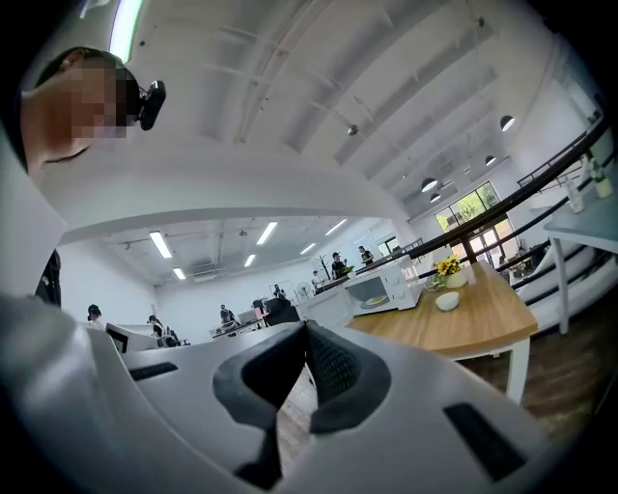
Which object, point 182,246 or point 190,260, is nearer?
point 182,246

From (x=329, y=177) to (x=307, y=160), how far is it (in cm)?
59.2

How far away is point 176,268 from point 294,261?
4168 mm

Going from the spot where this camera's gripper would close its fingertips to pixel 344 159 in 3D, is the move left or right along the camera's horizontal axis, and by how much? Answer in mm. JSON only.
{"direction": "right", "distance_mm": 910}

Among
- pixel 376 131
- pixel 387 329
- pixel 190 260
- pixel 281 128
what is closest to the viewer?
pixel 387 329

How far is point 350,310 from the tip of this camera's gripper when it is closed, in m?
0.941

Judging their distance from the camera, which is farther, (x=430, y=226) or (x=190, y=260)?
(x=430, y=226)

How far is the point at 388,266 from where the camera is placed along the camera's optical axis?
2.275 ft

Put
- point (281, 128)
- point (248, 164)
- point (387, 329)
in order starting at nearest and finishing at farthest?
point (387, 329)
point (248, 164)
point (281, 128)

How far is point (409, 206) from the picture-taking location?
5104 mm

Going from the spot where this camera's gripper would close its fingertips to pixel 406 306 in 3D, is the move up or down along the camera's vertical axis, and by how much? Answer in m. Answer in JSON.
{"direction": "down", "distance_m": 0.232}

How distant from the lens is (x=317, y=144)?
8.801 ft

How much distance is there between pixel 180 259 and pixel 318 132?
16.698 feet

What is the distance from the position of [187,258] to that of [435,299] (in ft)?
18.049

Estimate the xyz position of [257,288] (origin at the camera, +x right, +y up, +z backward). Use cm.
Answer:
(-201.0, -146.9, -547.7)

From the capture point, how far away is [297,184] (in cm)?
223.5

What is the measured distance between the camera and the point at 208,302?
177.43 inches

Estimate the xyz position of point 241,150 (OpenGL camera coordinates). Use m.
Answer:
(-1.002, 1.504, -1.839)

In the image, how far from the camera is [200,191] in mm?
1286

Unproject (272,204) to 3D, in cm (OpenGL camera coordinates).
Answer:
(-45.6, 59.6, -178.9)

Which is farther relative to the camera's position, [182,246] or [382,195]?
[382,195]

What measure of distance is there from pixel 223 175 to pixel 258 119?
1.110 m

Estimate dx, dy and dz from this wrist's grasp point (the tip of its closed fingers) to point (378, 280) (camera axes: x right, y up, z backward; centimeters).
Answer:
(52.7, -16.9, -91.6)

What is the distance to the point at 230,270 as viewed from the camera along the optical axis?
5.209 m

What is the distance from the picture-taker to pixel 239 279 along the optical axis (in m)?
5.370

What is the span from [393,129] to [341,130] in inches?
55.35

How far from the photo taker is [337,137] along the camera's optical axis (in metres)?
2.693
